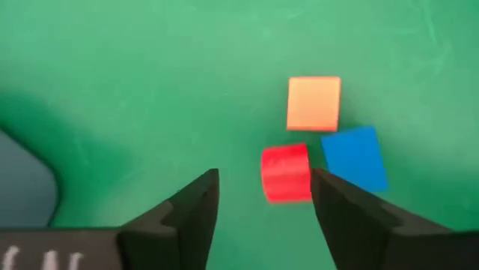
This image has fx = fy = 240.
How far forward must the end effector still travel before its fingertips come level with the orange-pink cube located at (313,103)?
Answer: Approximately 1.9in
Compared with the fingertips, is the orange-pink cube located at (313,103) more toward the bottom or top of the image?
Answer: Top
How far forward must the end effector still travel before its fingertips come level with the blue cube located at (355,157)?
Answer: Approximately 1.0in
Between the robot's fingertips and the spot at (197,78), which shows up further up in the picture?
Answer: The spot at (197,78)
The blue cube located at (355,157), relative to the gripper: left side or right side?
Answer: Right
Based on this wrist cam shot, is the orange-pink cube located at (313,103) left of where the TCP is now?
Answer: No
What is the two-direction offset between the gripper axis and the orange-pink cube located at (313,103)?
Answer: 1.3in right and 0.9in up
